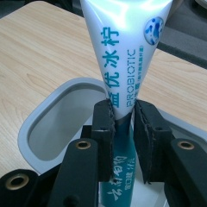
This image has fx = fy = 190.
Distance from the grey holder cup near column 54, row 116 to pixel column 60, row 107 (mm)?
9 millimeters
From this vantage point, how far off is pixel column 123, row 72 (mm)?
80 millimeters
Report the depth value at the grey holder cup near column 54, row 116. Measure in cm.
15 centimeters
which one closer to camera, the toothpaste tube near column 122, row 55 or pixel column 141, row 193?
the toothpaste tube near column 122, row 55
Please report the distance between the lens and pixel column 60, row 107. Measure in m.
0.15 meters
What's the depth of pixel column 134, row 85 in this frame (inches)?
3 inches
